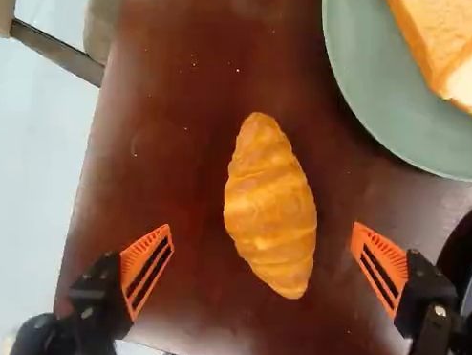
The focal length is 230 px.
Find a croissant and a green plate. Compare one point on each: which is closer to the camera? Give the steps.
Croissant: at (269, 208), depth ≈ 14.9 cm
Green plate: at (415, 123), depth ≈ 17.9 cm
Compare the depths: 14.9 < 17.9
Closer to the camera: croissant
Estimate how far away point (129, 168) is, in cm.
19.2
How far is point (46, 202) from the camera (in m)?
0.976
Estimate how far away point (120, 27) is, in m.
0.179
